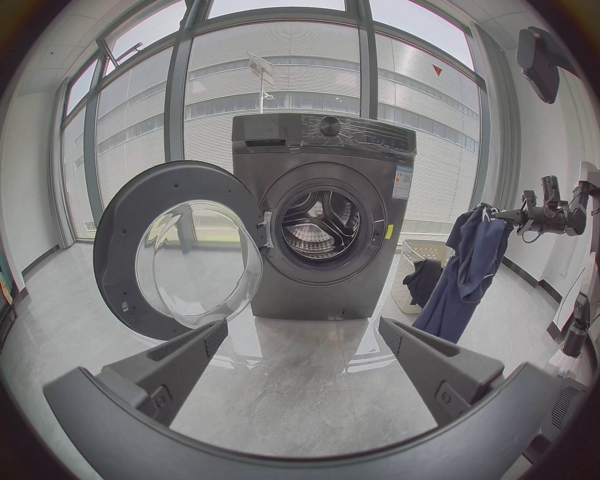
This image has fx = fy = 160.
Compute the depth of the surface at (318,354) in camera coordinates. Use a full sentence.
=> The depth of the surface at (318,354) is 57.8cm.
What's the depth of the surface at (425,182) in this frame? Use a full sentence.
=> The estimated depth of the surface at (425,182) from the camera is 120.4cm.
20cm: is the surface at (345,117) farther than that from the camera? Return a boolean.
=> True
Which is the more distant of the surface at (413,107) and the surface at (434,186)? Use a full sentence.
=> Between the surface at (413,107) and the surface at (434,186), the more distant from the lens is the surface at (434,186).
